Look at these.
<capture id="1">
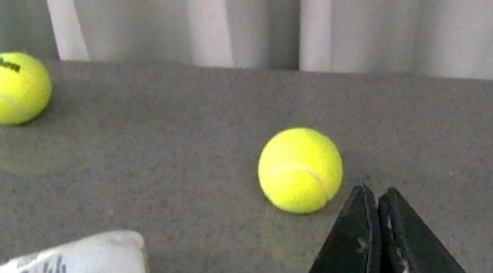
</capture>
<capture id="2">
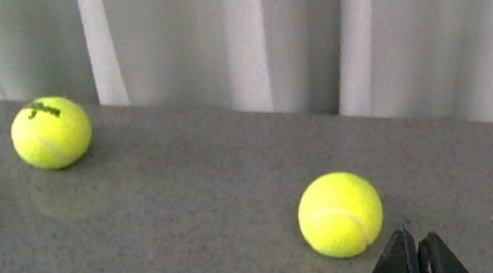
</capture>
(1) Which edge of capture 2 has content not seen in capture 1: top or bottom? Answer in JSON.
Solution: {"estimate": "top"}
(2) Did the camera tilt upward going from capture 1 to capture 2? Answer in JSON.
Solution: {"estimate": "yes"}
